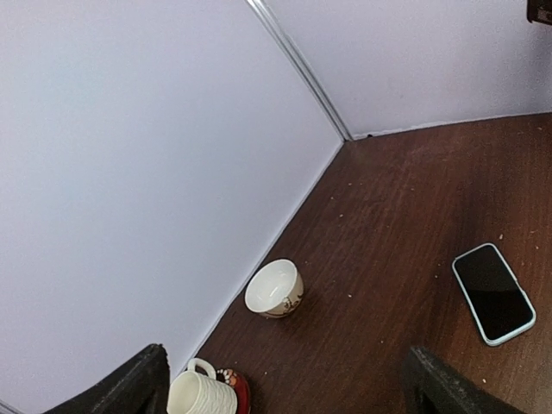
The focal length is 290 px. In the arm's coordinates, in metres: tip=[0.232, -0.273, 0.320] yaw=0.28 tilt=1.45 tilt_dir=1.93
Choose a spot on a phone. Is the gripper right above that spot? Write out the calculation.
Phone: at (503, 310)
Spot straight below the gripper: below the picture
Gap right in the picture: about 0.142 m
Gap up in the picture: about 0.130 m
Picture right, in the arm's axes = (cos(yaw), sin(yaw)) = (cos(0.28), sin(0.28)) = (0.961, 0.276)
Picture up, in the arm's axes = (-sin(yaw), cos(yaw)) = (-0.276, 0.961)
Move = gap right * picture right + gap up * picture up = 0.142 * (0.961, 0.276) + 0.130 * (-0.276, 0.961) = (0.101, 0.164) m
New position = tip + move = (0.232, -0.273) + (0.101, 0.164) = (0.333, -0.109) m
Length of the move = sqrt(0.101^2 + 0.164^2) = 0.193 m
Lined up (within 0.02 m)? 0.193 >= 0.02, so no
